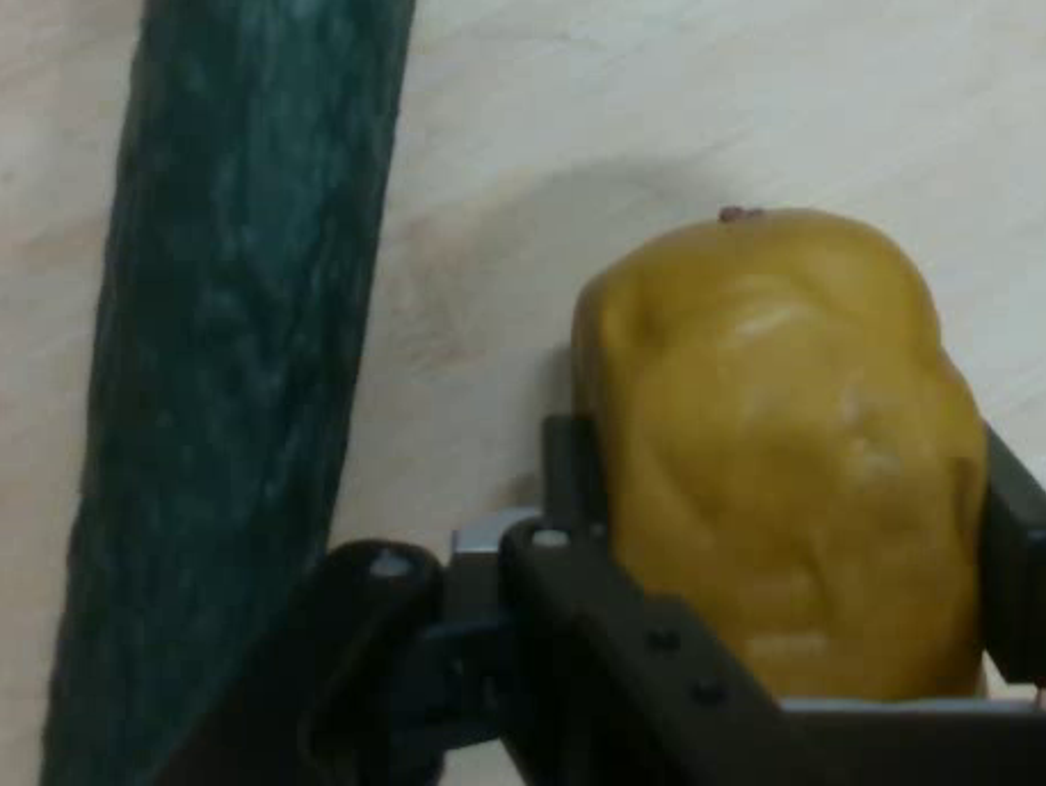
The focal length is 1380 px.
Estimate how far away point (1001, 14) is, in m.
0.231
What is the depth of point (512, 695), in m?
0.131
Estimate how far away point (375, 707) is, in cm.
12.1
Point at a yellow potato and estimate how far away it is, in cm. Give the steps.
Pixel: (791, 467)
Edge pixels: (611, 498), (982, 433)
Size in pixels = sqrt((982 - 611)^2 + (498 - 433)^2) = 377 px
True size: about 4.3 cm
Distance from the camera = focal length * true size / size in pixels = 1380 * 4.3 / 377 = 15.7 cm
